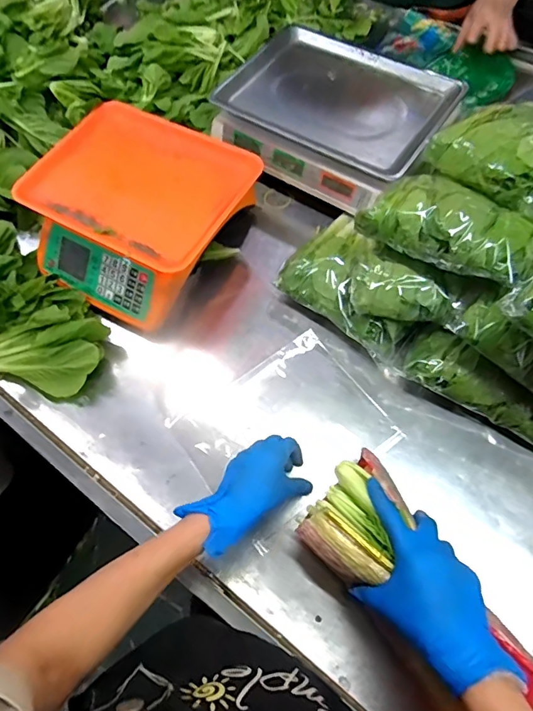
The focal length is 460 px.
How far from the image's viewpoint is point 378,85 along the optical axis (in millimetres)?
752

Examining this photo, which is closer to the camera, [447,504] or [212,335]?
[447,504]

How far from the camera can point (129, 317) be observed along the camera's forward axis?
2.208 feet

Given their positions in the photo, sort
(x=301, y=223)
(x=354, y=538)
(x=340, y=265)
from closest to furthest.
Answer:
1. (x=354, y=538)
2. (x=340, y=265)
3. (x=301, y=223)

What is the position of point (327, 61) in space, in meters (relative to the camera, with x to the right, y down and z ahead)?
(0.103, -0.490, 0.766)

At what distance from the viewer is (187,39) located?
89.4 cm

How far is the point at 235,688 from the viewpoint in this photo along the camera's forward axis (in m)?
0.35

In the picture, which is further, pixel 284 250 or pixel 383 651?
pixel 284 250

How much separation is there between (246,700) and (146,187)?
633 mm

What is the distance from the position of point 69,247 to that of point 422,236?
1.658 ft

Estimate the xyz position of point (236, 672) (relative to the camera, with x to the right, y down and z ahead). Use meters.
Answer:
(-0.024, 0.252, 0.365)

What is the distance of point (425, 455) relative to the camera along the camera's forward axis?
585 millimetres

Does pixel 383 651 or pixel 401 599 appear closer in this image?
pixel 401 599

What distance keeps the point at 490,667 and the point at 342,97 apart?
0.78m

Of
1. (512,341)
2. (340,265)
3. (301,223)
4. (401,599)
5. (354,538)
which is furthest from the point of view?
(301,223)

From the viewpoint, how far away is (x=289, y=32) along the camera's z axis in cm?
80.9

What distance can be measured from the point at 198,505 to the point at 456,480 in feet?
1.05

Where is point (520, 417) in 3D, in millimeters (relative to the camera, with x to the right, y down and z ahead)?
(306, 75, 554)

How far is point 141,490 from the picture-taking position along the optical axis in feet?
1.90

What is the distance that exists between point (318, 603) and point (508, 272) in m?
0.41

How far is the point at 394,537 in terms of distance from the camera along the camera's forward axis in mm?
441

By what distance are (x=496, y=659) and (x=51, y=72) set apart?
100.6cm

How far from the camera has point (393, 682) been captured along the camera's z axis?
474mm
